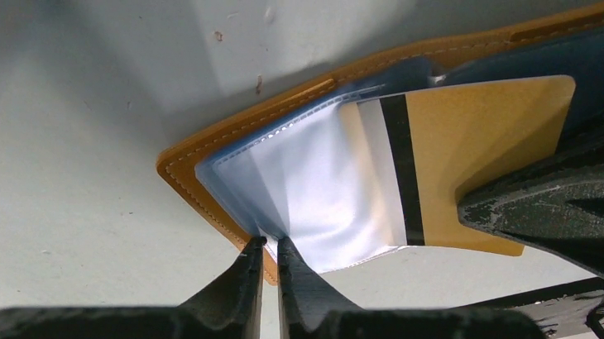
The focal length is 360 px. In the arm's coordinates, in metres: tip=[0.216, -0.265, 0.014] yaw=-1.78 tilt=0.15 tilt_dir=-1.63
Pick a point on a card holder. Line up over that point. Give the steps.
Card holder: pixel (457, 50)
Where the gripper would land: (267, 233)
Error right in the picture ≈ 0.050 m
Error up in the picture ≈ 0.080 m
Picture right, in the arm's axes = (cos(yaw), sin(yaw)) = (cos(-1.78), sin(-1.78)) = (-0.208, -0.978)
Picture up, in the arm's axes = (-sin(yaw), cos(yaw)) = (0.978, -0.208)
Move = error right × picture right + error up × picture up = 0.050 × (-0.208, -0.978) + 0.080 × (0.978, -0.208) = (0.068, -0.066) m
New position = tip + move = (0.216, -0.265) + (0.068, -0.066) = (0.284, -0.331) m
Length of the move = √(0.068² + (-0.066)²) = 0.095 m
Lined up to begin with (within 0.02 m)? 0.095 ≥ 0.02, so no
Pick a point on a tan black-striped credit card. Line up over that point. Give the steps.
Tan black-striped credit card: pixel (464, 132)
Where the gripper would land: (267, 233)
Error right in the picture ≈ 0.053 m
Error up in the picture ≈ 0.062 m
Picture right, in the arm's axes = (cos(yaw), sin(yaw)) = (cos(-1.78), sin(-1.78)) = (-0.208, -0.978)
Picture up, in the arm's axes = (-sin(yaw), cos(yaw)) = (0.978, -0.208)
Move = error right × picture right + error up × picture up = 0.053 × (-0.208, -0.978) + 0.062 × (0.978, -0.208) = (0.050, -0.065) m
New position = tip + move = (0.216, -0.265) + (0.050, -0.065) = (0.266, -0.330) m
Length of the move = √(0.050² + (-0.065)²) = 0.082 m
Lined up to begin with (within 0.02 m)? 0.082 ≥ 0.02, so no
